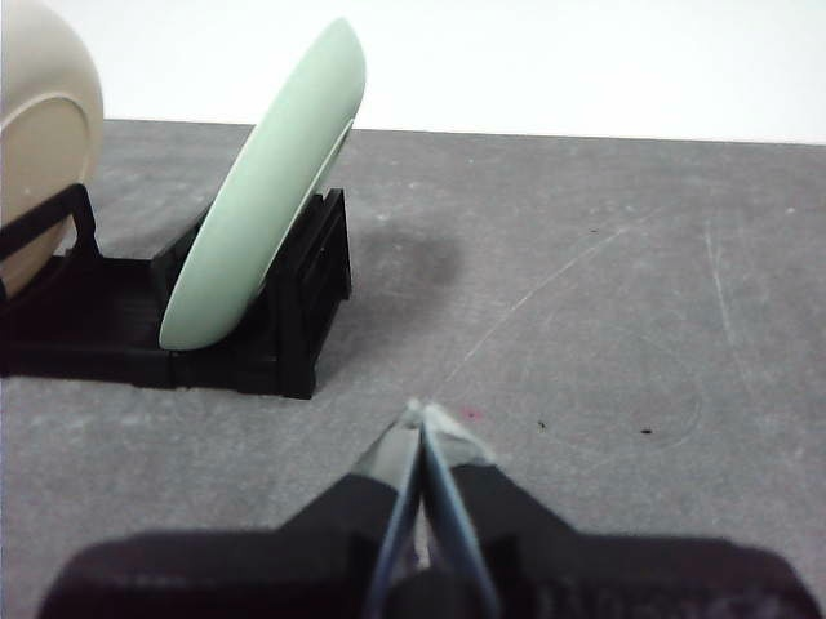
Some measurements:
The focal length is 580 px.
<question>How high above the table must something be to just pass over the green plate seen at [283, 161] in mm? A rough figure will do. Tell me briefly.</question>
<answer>Its top is 173 millimetres up.</answer>
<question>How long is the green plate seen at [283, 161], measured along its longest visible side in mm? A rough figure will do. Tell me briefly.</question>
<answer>Around 175 millimetres long.</answer>
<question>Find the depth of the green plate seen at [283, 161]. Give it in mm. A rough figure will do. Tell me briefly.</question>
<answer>Depth: 238 millimetres.</answer>
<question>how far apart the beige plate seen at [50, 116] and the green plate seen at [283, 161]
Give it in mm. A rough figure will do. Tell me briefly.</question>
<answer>About 175 millimetres apart.</answer>
